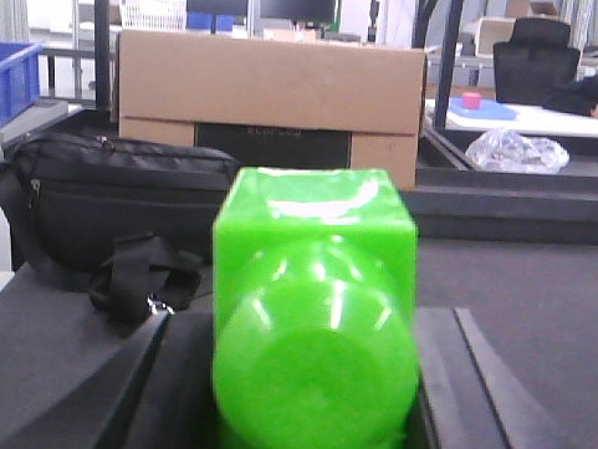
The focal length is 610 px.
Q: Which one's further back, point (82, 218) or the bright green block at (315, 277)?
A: point (82, 218)
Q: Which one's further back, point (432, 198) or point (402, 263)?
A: point (432, 198)
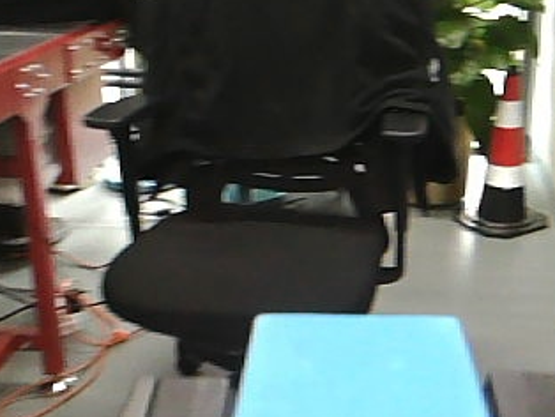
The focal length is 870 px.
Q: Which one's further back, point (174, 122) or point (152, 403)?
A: point (174, 122)
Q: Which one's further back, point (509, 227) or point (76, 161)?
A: point (509, 227)
